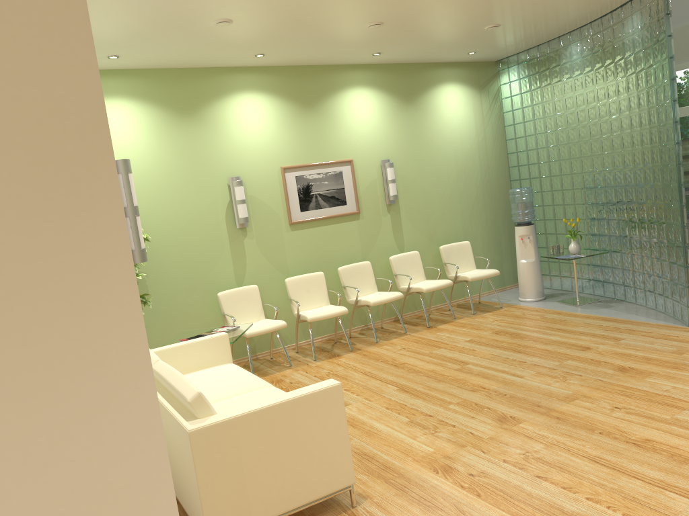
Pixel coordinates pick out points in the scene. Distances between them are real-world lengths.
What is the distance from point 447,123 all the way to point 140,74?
4.10 meters

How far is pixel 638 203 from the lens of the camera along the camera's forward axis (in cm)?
669

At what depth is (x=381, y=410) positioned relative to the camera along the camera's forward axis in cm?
482

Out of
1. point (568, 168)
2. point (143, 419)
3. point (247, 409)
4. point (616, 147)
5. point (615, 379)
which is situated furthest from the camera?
point (568, 168)

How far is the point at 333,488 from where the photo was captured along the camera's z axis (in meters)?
3.32

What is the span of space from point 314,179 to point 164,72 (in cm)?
207

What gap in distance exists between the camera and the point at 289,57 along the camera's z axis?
21.9 ft

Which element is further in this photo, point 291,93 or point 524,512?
point 291,93

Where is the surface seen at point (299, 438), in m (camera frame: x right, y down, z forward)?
(-0.24, 0.97, 3.21)

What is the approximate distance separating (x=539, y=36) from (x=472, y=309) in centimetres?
352

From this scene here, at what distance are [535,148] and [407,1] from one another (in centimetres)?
383

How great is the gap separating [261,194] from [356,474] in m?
3.95

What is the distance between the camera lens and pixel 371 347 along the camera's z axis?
6753mm

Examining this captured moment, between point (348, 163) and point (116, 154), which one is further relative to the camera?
point (348, 163)

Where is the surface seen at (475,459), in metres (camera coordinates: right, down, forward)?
(0.83, 1.28, 3.78)

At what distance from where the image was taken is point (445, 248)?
8.07 metres

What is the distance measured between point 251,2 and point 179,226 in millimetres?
2693

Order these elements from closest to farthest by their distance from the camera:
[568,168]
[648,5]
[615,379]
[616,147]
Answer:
[615,379] → [648,5] → [616,147] → [568,168]

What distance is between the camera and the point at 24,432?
7.16 ft

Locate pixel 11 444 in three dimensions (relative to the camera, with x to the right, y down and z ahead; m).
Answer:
(-1.21, 0.68, 2.16)

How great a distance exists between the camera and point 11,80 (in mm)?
2130

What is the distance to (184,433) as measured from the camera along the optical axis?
299 centimetres

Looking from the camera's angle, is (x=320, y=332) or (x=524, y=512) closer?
(x=524, y=512)
